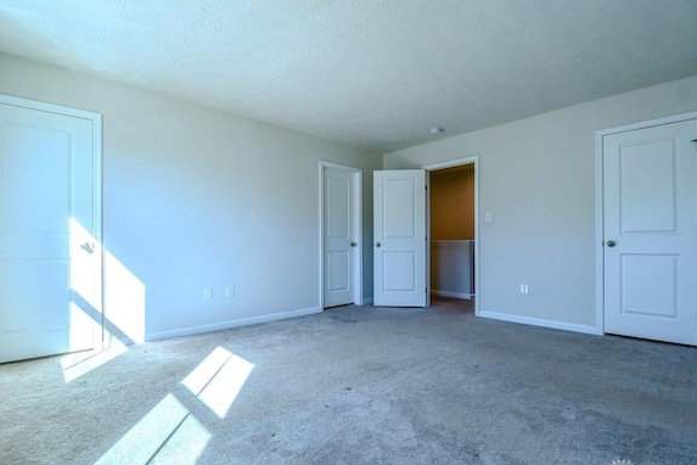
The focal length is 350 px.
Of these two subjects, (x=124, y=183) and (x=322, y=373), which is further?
(x=124, y=183)

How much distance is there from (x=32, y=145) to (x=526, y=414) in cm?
401

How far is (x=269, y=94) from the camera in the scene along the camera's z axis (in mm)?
3439

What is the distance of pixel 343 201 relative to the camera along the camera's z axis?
5.28m

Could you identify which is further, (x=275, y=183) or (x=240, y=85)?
(x=275, y=183)

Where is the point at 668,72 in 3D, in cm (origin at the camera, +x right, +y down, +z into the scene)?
(271, -136, 300)

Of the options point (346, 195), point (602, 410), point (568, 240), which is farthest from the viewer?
point (346, 195)

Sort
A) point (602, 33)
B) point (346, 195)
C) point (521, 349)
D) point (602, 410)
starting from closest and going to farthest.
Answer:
point (602, 410) → point (602, 33) → point (521, 349) → point (346, 195)

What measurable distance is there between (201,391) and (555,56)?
349 cm

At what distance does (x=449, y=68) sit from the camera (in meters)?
2.93

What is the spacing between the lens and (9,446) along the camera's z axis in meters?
1.65

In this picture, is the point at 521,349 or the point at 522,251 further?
the point at 522,251

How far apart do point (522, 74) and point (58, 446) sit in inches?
155

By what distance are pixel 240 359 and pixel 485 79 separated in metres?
3.16

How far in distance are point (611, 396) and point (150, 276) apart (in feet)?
12.3

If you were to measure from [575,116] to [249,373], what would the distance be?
4.02 m

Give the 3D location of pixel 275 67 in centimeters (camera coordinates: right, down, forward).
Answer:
(-60, -135, 290)

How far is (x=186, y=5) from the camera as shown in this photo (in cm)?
214

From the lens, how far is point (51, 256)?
2.91 metres

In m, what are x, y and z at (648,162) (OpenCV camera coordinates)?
(2.85, -0.66, 3.35)

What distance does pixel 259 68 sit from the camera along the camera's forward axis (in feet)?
9.57

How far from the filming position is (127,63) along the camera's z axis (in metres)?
2.86

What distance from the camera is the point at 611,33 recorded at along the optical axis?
242 centimetres
